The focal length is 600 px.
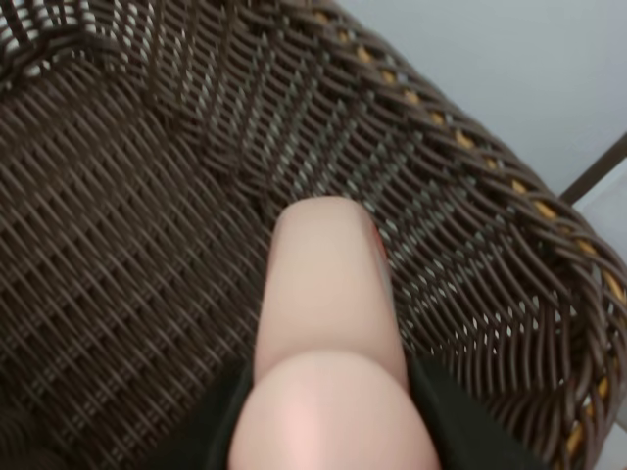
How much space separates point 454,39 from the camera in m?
0.321

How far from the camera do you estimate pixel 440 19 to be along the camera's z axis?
0.321 meters

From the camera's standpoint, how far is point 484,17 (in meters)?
0.304
